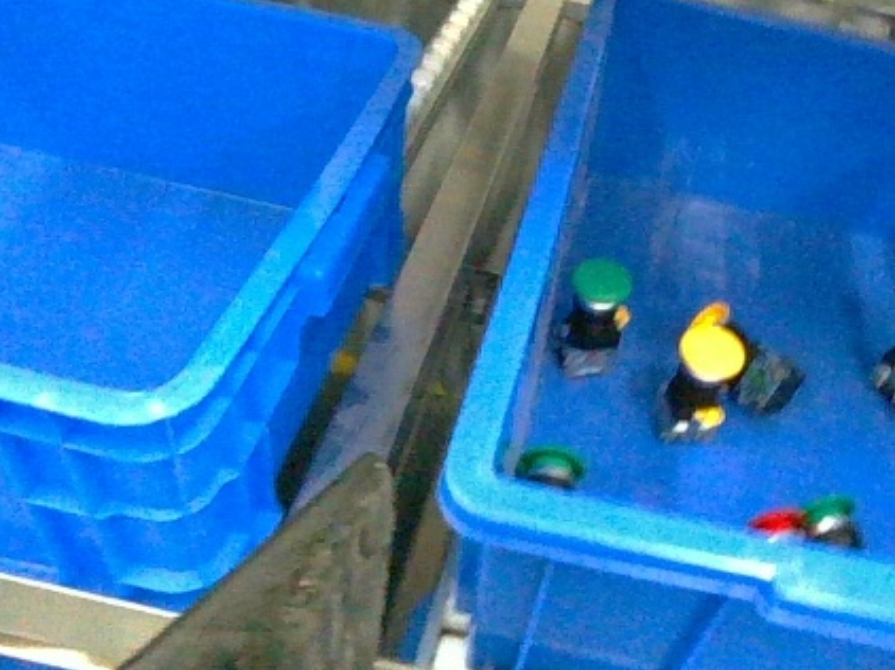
how far r the fingers from the yellow button near (x=709, y=348)
Reply in plain English.
=> Straight-line range from the fingertips to the yellow button near (x=709, y=348): 16.2 inches.
